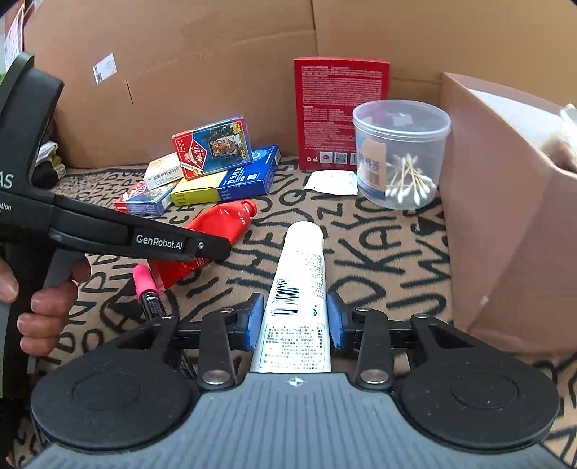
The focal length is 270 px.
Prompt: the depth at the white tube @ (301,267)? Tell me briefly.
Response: It's roughly 14 centimeters from the lens.

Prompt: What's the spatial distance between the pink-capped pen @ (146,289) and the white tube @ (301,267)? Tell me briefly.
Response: 12 centimeters or so.

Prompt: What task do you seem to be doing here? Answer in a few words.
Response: Picking up an item from the clutter

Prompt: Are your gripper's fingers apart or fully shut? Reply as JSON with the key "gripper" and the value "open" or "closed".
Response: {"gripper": "open"}

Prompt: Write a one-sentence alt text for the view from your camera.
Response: A black gripper with blue-tipped fingers reaches into assorted small household items on a patterned cloth, with cardboard behind them and a box to the right.

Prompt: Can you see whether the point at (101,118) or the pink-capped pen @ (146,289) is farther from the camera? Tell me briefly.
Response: That's the point at (101,118).

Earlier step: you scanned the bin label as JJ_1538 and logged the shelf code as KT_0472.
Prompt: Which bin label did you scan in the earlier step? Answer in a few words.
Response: JJ_1538

